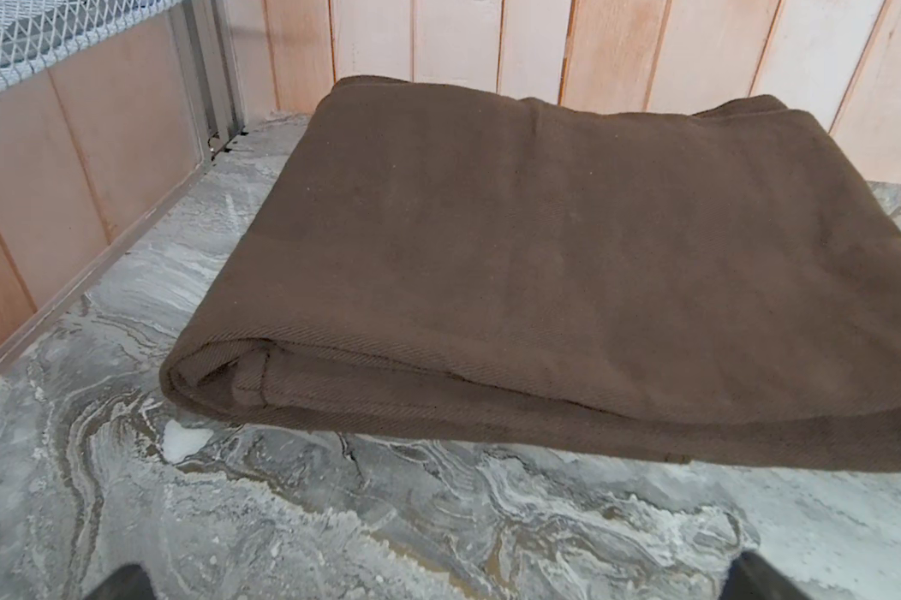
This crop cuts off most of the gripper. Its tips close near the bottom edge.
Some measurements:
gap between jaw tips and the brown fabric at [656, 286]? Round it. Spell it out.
Twenty-two centimetres
